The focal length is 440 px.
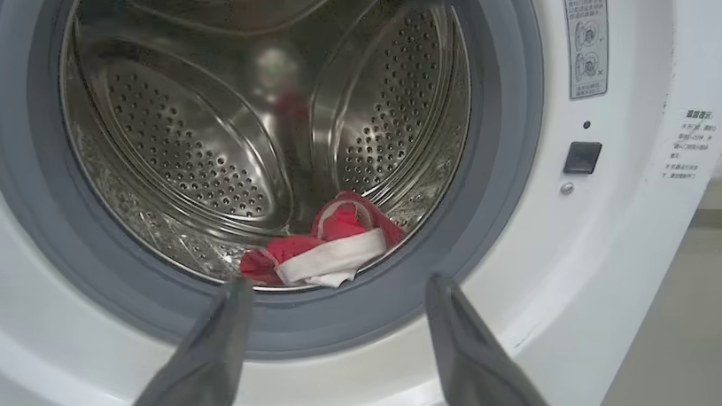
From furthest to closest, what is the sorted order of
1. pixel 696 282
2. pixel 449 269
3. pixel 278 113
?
pixel 696 282
pixel 278 113
pixel 449 269

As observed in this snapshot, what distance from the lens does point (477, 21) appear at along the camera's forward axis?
0.248m

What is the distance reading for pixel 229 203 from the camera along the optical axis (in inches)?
22.71

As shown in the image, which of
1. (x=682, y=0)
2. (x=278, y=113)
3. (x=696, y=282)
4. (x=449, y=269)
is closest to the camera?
(x=682, y=0)

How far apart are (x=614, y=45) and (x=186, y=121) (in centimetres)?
45.1

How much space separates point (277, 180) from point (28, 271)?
34.4cm

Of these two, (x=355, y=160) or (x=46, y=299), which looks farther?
(x=355, y=160)

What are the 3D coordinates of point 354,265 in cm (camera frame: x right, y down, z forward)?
(-0.6, 5.5, 37.9)

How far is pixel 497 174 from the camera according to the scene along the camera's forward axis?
0.287 m

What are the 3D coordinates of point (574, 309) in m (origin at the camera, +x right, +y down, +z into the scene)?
(0.159, 0.080, 0.330)

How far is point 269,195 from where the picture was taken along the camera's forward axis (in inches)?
22.98

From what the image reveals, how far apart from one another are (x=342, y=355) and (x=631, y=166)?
24.2 cm

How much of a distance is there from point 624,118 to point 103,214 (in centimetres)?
35.4

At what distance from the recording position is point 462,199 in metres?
0.314

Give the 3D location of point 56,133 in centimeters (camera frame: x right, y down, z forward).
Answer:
(-18.3, -4.2, 25.0)

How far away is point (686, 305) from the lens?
35.67 inches

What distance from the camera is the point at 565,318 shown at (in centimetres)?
33.2

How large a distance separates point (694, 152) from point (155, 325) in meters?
0.374

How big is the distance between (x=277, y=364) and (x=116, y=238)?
0.151 m

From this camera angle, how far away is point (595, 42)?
259 millimetres

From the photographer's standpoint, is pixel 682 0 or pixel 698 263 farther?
pixel 698 263

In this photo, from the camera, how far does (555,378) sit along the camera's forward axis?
0.362 meters

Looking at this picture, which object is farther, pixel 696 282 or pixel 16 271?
pixel 696 282
